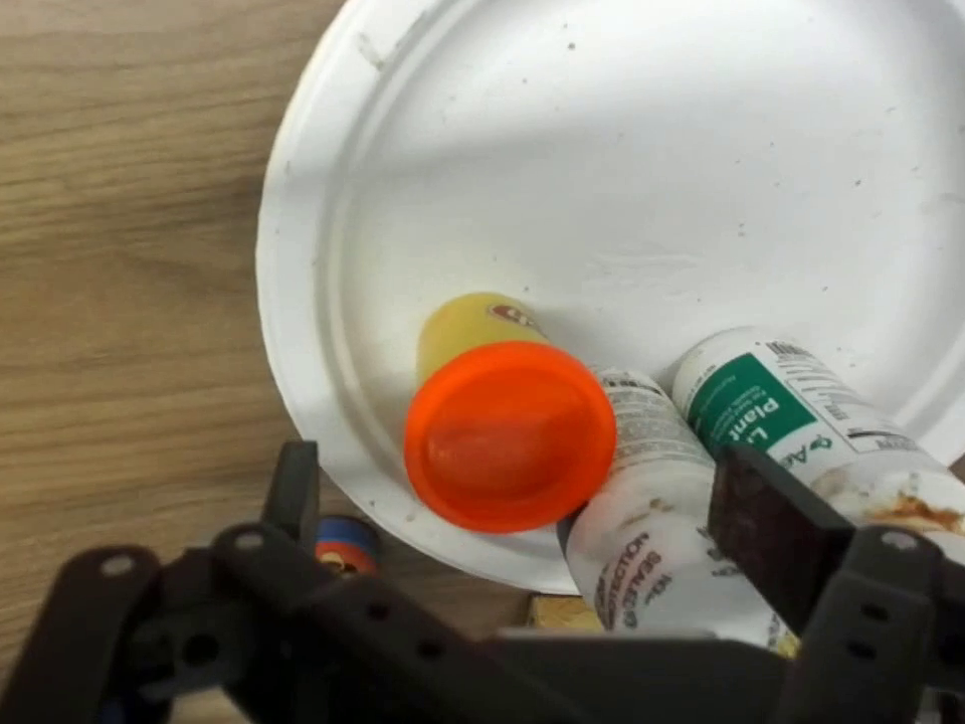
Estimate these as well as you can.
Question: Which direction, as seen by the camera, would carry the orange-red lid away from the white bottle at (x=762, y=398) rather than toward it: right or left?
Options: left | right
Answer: left

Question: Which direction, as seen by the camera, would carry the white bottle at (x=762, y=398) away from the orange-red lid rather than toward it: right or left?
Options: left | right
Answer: right

